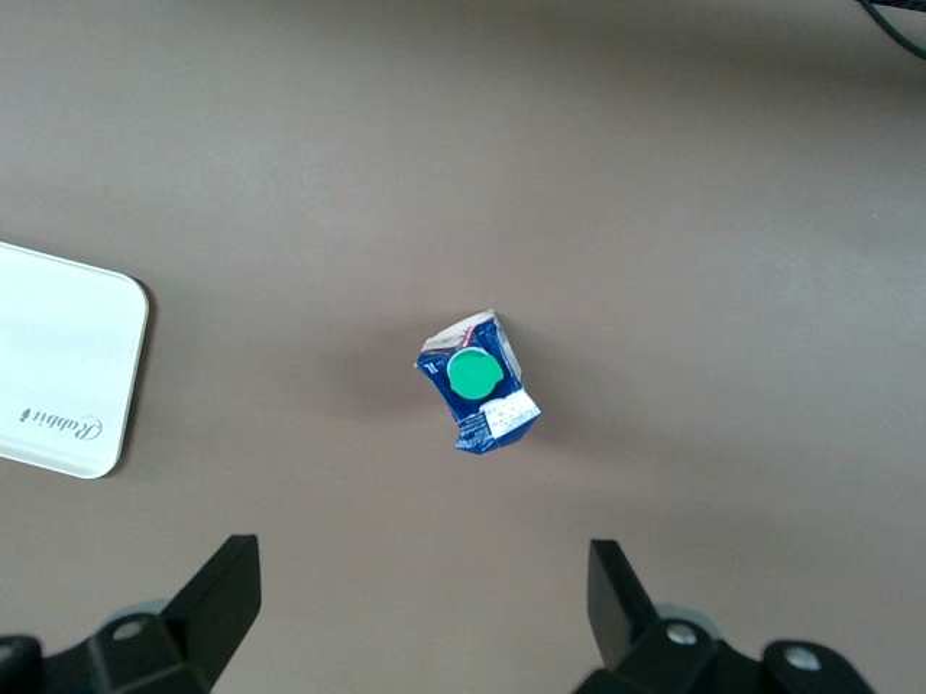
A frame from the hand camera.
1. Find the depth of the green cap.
375mm
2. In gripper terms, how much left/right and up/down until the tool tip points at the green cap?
Right: 18mm, up: 20mm
